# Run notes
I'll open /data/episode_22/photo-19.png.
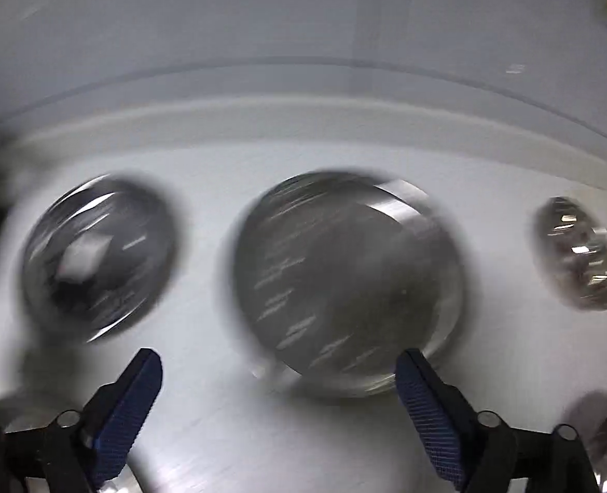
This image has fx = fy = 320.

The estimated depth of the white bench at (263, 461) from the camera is 0.22 m.
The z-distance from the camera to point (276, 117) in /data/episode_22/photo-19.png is 0.42 m.
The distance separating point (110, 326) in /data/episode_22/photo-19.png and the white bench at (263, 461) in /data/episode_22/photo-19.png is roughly 0.19 m.
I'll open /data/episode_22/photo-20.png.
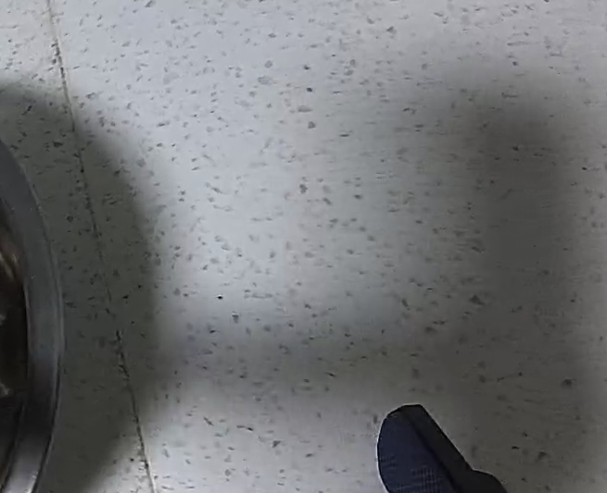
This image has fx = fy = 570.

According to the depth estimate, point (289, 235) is 0.12 m from the camera.
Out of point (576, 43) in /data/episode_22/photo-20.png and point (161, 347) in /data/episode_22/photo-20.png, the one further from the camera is point (576, 43) in /data/episode_22/photo-20.png.
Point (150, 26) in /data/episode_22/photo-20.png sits 0.13 m from the camera.
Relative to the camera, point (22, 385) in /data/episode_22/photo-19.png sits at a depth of 0.21 m.
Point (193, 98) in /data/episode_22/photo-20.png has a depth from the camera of 0.12 m.
